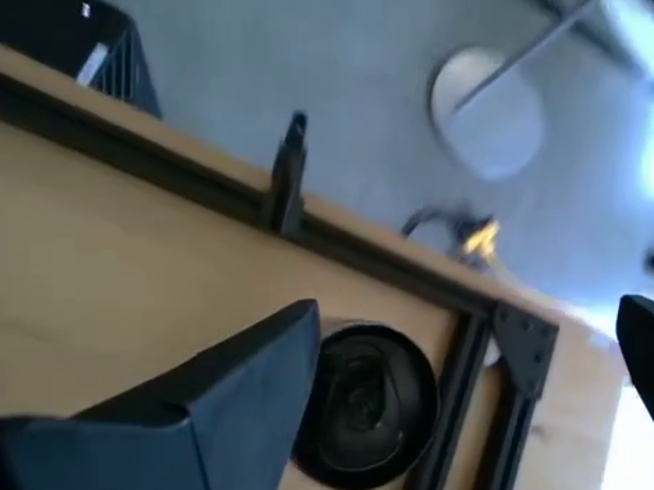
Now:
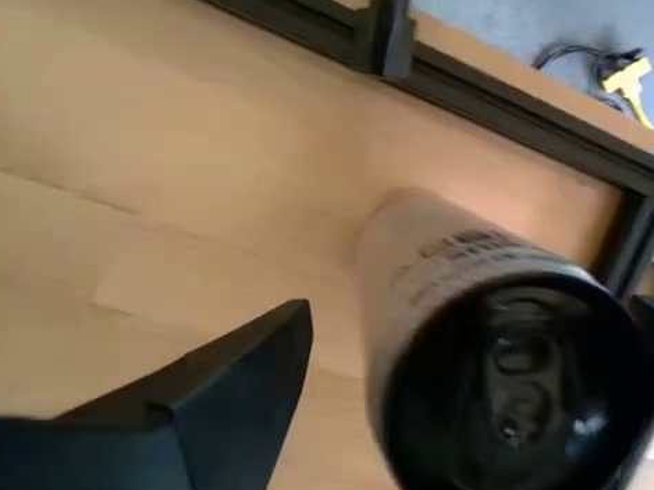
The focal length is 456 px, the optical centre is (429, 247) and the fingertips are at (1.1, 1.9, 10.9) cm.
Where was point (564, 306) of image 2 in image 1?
[389, 349]
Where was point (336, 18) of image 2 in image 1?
[247, 196]
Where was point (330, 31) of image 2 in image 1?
[242, 204]
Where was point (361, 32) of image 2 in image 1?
[264, 205]
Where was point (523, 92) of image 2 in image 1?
[379, 245]
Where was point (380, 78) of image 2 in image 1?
[279, 235]
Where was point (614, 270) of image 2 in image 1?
[456, 372]
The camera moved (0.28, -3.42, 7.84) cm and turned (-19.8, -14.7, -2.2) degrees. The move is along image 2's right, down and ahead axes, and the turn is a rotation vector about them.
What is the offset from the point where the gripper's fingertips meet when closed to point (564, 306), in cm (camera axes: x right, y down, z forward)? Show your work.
In image 1: (389, 349)
Lens distortion: small
With the camera's turn undone = (389, 349) rotated by (19.8, 14.7, 2.2) degrees = (507, 190)
Disparity in y = 190 - 306 = -116 px
Pixels from centre = 190 - 247 = -57 px
Depth = (focal length · move down - pixels from centre · move ahead) / disparity = (456 · (-3.42) - (-57) · 7.84) / (-116) = (-1559.52 - (-446.88)) / (-116) = -1112.64 / (-116) = 9.6 cm
Right of the camera = (x - centre x) · depth / focal length = (564 - 429) · 9.6 / 456 = 2.8 cm
Down from the camera = (y - centre y) · depth / focal length = (306 - 247) · 9.6 / 456 = 1.2 cm
Offset = (right, down, depth) - fingertips = (2.8, 1.2, 9.6) - (1.1, 1.9, 10.9) = (1.7, -0.7, -1.3) cm
Would the fingertips close on that exact spot? maybe
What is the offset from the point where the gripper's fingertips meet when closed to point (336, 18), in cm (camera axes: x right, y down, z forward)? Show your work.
In image 1: (247, 196)
Lens distortion: small
With the camera's turn undone = (247, 196) rotated by (19.8, 14.7, 2.2) degrees = (367, 27)
Disparity in x = 367 - 336 = 31 px
Pixels from centre = 367 - 429 = -62 px
Depth = (focal length · move right - pixels from centre · move ahead) / disparity = (456 · 0.28 - (-62) · 7.84) / 31 = (127.68 - (-486.08)) / 31 = 613.76 / 31 = 19.8 cm
Right of the camera = (x - centre x) · depth / focal length = (336 - 429) · 19.8 / 456 = -4.0 cm
Down from the camera = (y - centre y) · depth / focal length = (18 - 247) · 19.8 / 456 = -9.9 cm
Offset = (right, down, depth) - fingertips = (-4.0, -9.9, 19.8) - (1.1, 1.9, 10.9) = (-5.1, -11.8, 8.9) cm
Would the fingertips close on that exact spot? no
